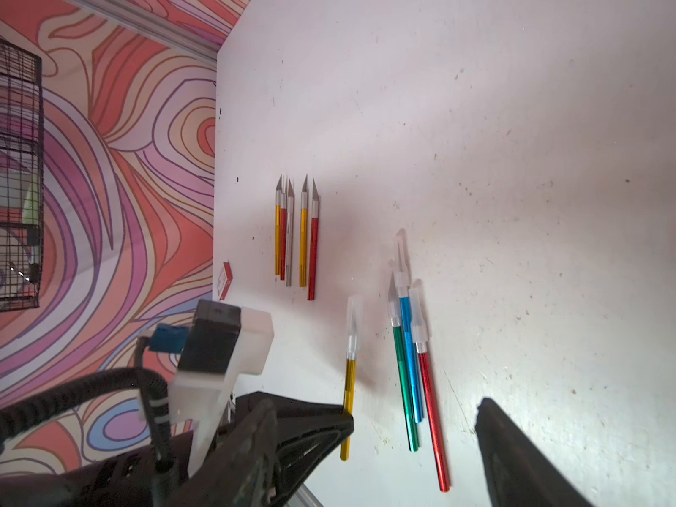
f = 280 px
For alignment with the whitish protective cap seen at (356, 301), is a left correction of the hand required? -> Yes
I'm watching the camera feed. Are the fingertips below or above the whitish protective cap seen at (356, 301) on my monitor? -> Below
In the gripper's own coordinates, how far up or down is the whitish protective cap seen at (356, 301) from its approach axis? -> Down 0.085 m
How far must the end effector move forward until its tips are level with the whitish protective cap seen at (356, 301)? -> 0.179 m
